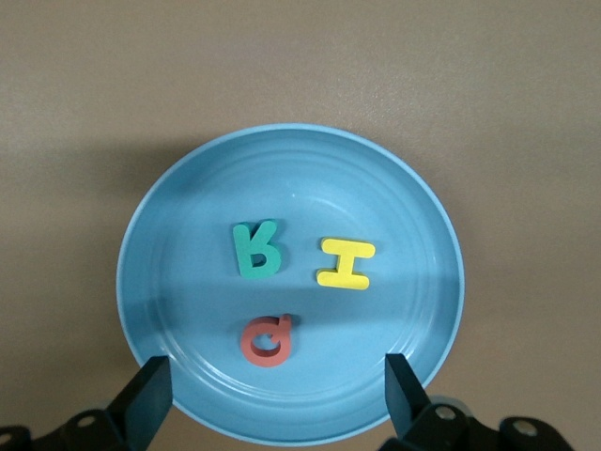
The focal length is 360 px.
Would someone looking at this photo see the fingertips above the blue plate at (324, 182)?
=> No
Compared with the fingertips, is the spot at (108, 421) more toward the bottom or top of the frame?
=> Bottom
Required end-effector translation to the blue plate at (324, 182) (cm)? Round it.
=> Right: 2 centimeters, up: 8 centimeters and forward: 5 centimeters
